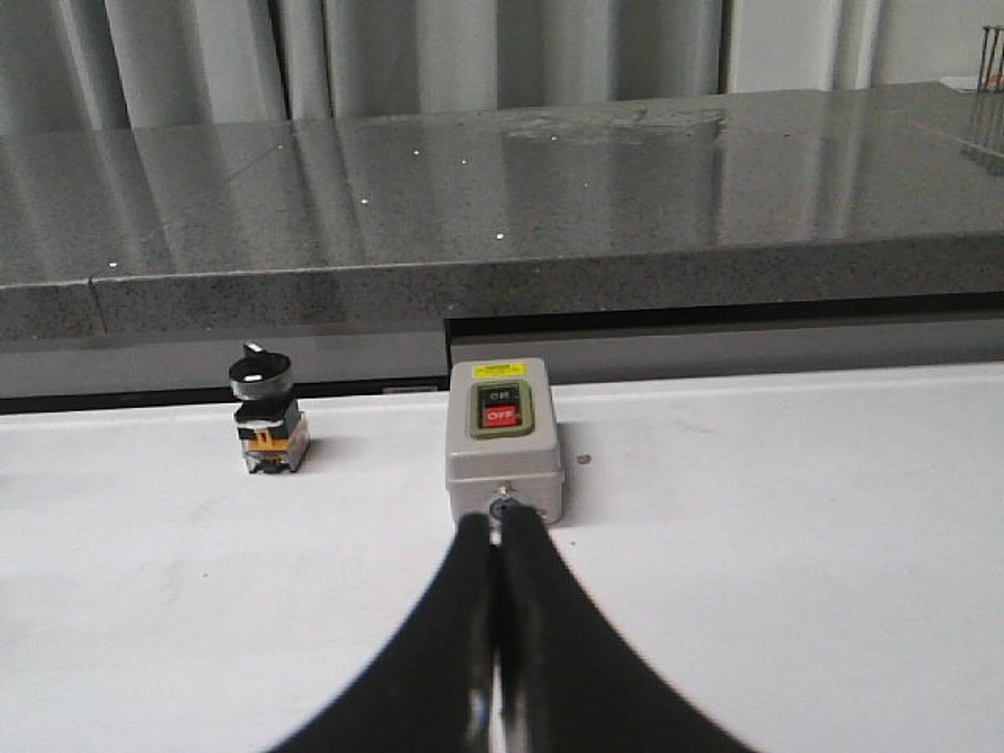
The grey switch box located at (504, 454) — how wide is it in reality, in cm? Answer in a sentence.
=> For the grey switch box located at (504, 454), the width is 5.6 centimeters.
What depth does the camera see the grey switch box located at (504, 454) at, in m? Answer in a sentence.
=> The grey switch box located at (504, 454) lies at roughly 0.376 meters from the camera.
